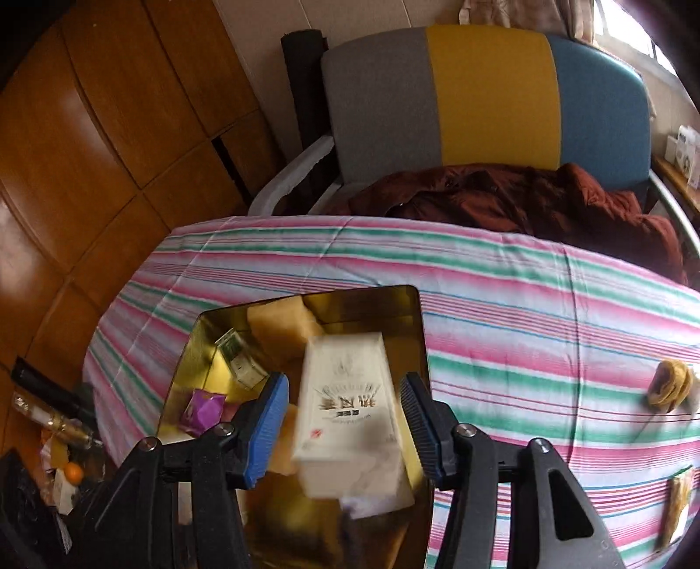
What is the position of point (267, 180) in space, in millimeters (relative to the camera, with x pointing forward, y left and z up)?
(1192, 381, 623)

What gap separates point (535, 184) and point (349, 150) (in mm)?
618

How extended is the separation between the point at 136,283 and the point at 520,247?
859 mm

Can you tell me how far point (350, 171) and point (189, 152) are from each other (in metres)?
0.648

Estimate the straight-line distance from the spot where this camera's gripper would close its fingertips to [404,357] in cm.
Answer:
14.4

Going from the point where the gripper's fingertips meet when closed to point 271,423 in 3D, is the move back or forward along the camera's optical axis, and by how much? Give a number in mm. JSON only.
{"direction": "back", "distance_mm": 38}

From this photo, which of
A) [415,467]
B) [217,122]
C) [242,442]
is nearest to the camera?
[242,442]

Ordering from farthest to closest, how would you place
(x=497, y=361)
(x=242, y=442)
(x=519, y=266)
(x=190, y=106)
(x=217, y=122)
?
(x=217, y=122) → (x=190, y=106) → (x=519, y=266) → (x=497, y=361) → (x=242, y=442)

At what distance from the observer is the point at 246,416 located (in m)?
0.086

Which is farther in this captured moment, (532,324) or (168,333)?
(168,333)

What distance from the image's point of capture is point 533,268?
27.3 cm

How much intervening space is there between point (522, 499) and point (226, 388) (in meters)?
0.320

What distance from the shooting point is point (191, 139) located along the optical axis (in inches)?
31.14

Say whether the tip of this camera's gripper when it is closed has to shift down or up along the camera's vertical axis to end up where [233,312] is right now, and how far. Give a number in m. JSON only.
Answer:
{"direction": "up", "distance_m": 0.028}

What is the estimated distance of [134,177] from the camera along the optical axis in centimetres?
63.4

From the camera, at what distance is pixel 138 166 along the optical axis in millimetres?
633

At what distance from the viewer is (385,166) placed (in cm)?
81.6

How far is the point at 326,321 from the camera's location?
303 mm

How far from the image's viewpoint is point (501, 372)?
21.9 cm

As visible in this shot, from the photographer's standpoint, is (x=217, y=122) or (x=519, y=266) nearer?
(x=519, y=266)

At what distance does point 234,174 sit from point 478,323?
116.9 cm

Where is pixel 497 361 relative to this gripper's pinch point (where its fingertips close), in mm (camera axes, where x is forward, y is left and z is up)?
(97, -148, -18)

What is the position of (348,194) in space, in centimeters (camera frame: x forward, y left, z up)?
(88.6, -1.6, 38.9)

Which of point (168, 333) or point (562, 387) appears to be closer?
point (562, 387)

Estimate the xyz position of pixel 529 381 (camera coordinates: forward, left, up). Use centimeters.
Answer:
(20.4, -17.7, -7.2)

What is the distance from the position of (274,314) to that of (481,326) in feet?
0.693

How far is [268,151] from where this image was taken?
45.76 inches
